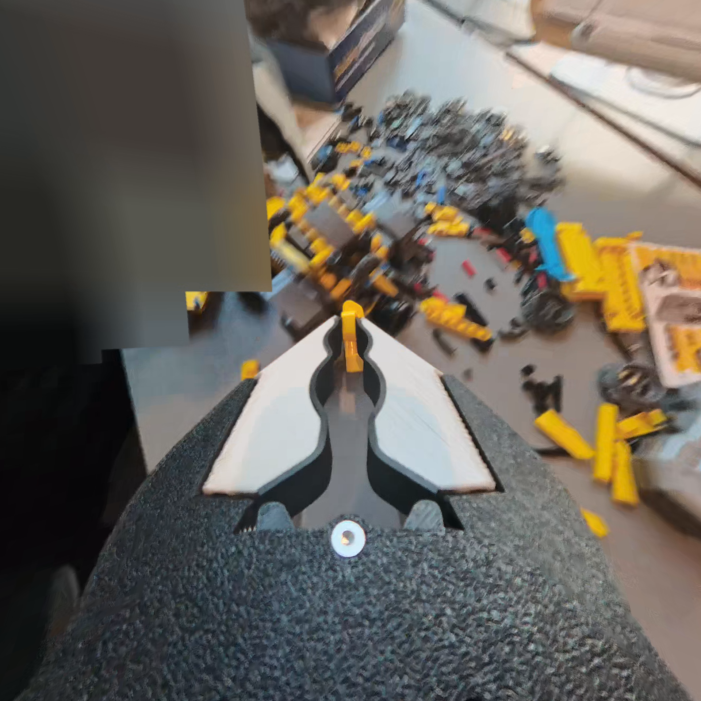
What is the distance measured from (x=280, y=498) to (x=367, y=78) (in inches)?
21.32

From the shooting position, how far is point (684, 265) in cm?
25.9

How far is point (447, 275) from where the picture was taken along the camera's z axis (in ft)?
0.911

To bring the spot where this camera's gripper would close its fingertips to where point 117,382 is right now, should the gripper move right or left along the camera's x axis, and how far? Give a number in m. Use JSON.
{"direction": "left", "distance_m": 0.255}

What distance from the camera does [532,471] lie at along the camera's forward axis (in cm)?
6.8

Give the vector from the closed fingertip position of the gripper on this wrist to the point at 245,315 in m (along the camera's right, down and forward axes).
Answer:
(-0.097, -0.019, 0.120)

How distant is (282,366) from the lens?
0.101 m

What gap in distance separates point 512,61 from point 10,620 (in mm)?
799

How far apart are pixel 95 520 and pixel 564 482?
0.450 meters

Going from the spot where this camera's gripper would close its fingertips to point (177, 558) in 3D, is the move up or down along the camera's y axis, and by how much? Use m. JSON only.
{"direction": "down", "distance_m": 0.051}

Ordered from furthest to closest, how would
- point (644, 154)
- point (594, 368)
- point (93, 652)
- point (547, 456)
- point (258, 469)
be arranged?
point (644, 154)
point (594, 368)
point (547, 456)
point (258, 469)
point (93, 652)

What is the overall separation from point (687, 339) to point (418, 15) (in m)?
0.600

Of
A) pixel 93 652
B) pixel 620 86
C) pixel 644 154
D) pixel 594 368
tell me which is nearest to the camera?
pixel 93 652

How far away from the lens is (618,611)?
4.6 centimetres

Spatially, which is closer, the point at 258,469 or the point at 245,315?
the point at 258,469

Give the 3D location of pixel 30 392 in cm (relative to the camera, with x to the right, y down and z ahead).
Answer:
(-28.1, 3.7, 25.9)

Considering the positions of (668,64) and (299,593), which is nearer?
(299,593)

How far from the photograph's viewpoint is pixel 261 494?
0.205 feet

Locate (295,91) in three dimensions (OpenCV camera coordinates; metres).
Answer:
(-0.073, -0.348, 0.396)

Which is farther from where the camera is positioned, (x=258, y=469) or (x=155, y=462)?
(x=155, y=462)

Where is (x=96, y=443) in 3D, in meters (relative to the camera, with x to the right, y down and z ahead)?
(-0.266, 0.097, 0.308)

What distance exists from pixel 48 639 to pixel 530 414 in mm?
399

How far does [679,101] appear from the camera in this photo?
0.351m

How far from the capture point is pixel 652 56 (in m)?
0.277

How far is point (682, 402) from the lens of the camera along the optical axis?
0.205 meters

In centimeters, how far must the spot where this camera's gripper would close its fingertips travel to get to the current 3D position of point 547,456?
17.8

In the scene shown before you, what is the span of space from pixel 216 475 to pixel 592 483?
0.250 metres
